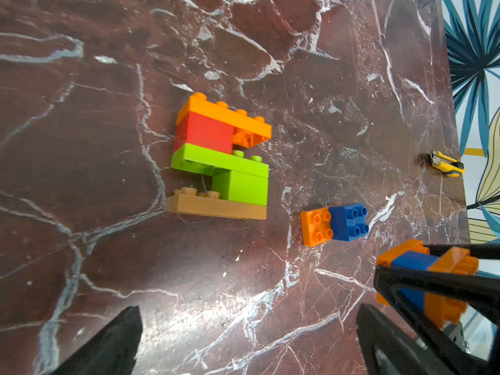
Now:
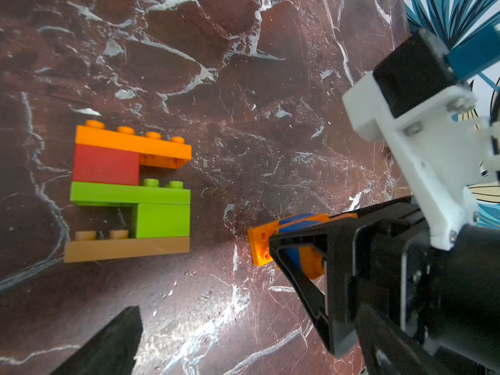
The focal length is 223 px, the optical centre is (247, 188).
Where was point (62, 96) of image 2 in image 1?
[165, 71]
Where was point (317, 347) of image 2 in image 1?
[351, 333]
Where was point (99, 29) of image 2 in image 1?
[195, 15]
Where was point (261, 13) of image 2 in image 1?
[321, 14]
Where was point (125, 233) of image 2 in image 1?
[218, 195]
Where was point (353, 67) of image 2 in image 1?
[395, 73]
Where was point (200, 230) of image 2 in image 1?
hidden
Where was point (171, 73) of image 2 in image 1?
[248, 61]
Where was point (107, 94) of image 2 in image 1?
[198, 74]
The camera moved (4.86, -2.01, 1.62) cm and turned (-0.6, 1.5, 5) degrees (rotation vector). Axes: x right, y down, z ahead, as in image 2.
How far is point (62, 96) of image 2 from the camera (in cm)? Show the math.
In image 1: (165, 71)
Lens distortion: small, but non-square pixels can throw off triangulation
Depth by eye ≈ 14.3 cm
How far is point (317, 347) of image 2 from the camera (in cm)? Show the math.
In image 1: (351, 333)
Lens distortion: small, but non-square pixels can throw off triangulation
Depth by eye ≈ 24.1 cm
